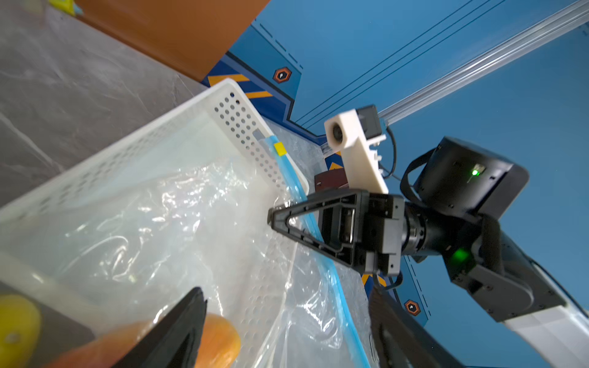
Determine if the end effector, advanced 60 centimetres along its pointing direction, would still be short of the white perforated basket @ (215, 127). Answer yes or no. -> No
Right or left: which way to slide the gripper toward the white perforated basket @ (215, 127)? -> Left
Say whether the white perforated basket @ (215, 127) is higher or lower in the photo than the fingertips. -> Higher
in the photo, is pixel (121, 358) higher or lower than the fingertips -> Lower
